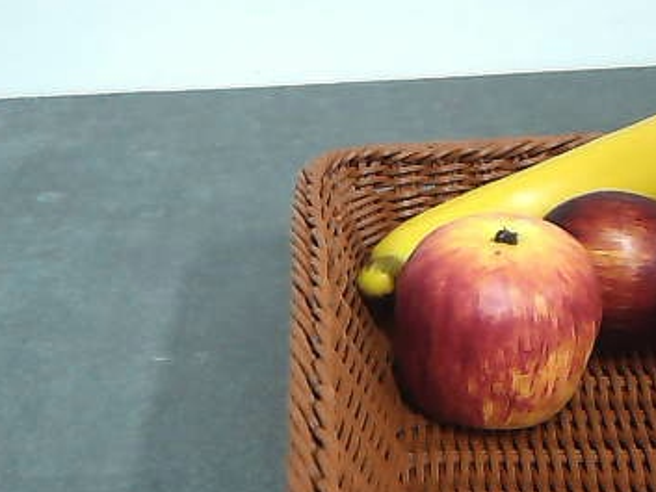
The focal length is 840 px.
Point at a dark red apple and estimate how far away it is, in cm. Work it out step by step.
Location: (495, 294)
Opposite edges: (489, 428), (504, 215)
Size in the image = √((504 − 489)² + (428 − 215)²) = 214 px
True size ≈ 7.4 cm
Depth = focal length × true size / size in the image = 840 × 7.4 / 214 = 29.0 cm
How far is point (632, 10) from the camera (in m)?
0.677
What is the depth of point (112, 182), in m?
0.542
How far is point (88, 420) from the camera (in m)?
0.334
